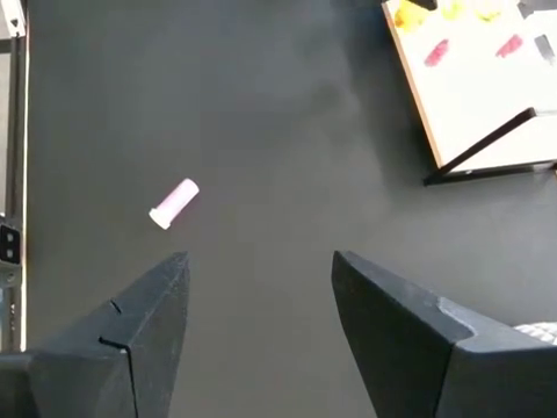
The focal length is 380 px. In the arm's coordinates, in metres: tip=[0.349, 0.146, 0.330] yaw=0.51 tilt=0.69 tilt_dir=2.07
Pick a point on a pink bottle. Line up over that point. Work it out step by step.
Pink bottle: at (163, 214)
Where the gripper would land: (241, 319)
Offset right in the picture ≈ -0.093 m
Offset up in the picture ≈ 0.117 m
Picture right, in the arm's axes = (cos(yaw), sin(yaw)) = (cos(0.51), sin(0.51)) = (0.873, 0.488)
Picture up, in the arm's axes = (-sin(yaw), cos(yaw)) = (-0.488, 0.873)
Move = offset right * picture right + offset up * picture up = -0.093 * (0.873, 0.488) + 0.117 * (-0.488, 0.873) = (-0.138, 0.057) m
Goal = tip + move = (0.349, 0.146) + (-0.138, 0.057) = (0.211, 0.203) m
Distance to move = sqrt((-0.138)^2 + 0.057^2) = 0.149 m
Lined up before the move (within 0.02 m)? 0.149 >= 0.02, so no
